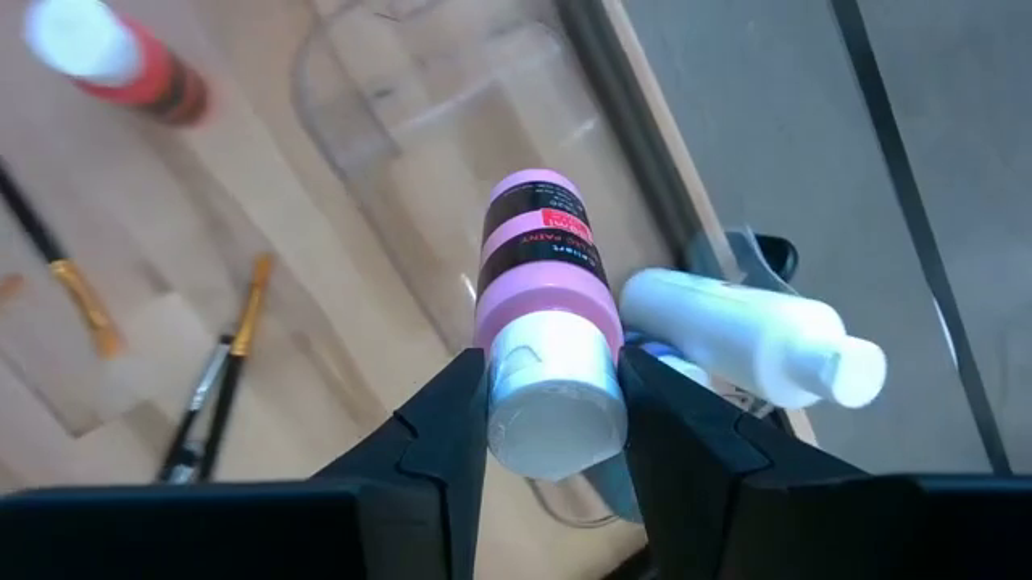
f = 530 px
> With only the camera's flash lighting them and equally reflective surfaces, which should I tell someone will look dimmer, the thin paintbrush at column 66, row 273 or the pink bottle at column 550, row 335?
The thin paintbrush
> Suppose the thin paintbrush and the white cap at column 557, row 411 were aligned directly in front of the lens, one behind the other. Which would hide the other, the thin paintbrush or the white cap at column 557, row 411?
The white cap
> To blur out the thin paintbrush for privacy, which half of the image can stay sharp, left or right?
Right
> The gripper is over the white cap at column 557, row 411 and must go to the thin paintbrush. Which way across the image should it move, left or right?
Left
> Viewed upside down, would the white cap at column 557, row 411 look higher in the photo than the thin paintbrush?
Yes
